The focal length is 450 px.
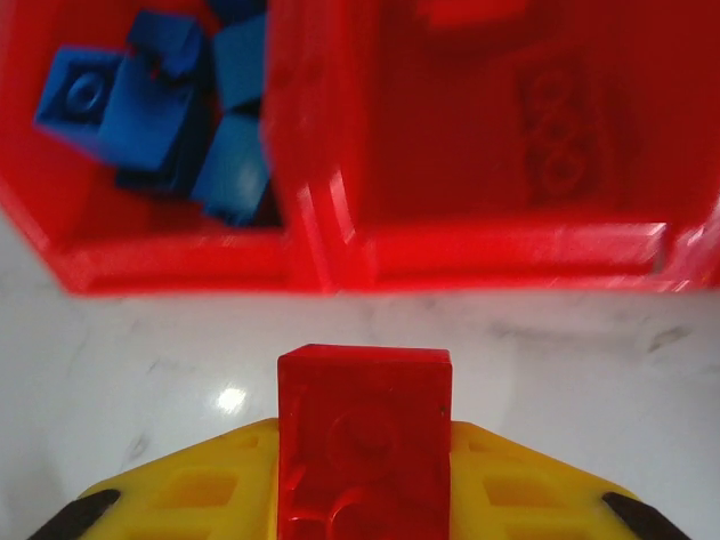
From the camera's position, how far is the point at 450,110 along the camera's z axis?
197mm

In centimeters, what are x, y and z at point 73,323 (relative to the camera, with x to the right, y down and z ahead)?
(-14.4, 2.7, 22.4)

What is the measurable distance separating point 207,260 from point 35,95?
9.2cm

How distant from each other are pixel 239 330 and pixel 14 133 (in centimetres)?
11.3

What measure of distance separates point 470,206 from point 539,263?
4.8 cm

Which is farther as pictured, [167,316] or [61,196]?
[167,316]

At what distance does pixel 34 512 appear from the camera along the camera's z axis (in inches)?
8.19

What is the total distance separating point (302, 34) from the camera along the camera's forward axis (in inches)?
5.12

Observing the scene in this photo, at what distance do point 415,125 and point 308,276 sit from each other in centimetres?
8.9

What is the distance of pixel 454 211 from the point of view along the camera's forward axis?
0.613 ft

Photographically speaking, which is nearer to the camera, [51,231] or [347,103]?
[347,103]

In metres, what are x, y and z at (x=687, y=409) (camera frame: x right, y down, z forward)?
(0.117, 0.050, 0.158)

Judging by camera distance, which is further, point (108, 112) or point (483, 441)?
point (108, 112)

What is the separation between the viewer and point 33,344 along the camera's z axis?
0.746 ft

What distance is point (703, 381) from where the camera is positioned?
0.16 metres

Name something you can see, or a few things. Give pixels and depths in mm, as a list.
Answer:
- red lego [555,156]: 167 mm
- container wall [316,168]: 131 mm

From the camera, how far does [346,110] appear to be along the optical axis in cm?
13.7

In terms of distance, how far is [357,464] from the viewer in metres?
0.08
